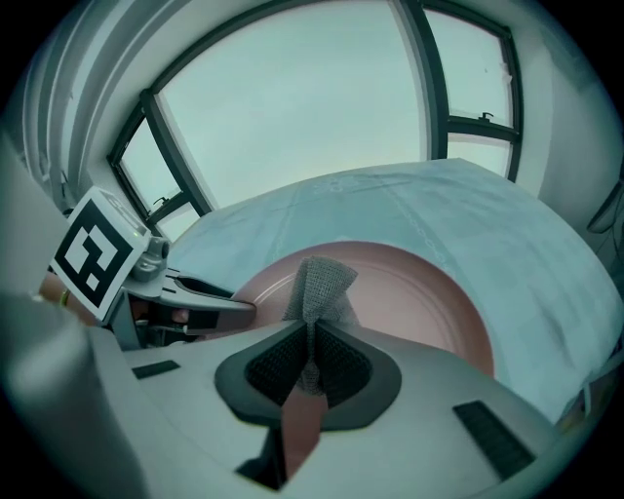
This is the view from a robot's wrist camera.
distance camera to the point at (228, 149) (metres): 0.774
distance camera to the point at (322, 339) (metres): 0.091
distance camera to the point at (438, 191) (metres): 0.271
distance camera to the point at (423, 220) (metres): 0.218
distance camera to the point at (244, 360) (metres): 0.052
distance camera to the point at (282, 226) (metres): 0.335
